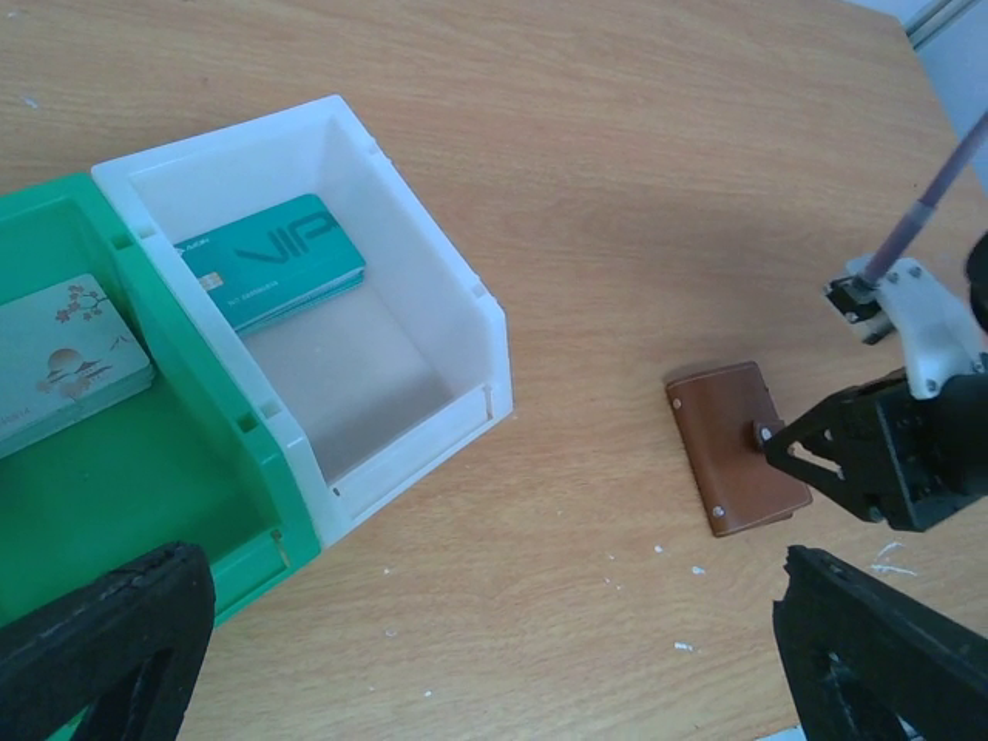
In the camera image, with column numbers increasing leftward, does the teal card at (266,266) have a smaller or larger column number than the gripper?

larger

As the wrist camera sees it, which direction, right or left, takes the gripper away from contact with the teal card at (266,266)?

right

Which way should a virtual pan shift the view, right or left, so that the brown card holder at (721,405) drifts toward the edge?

left

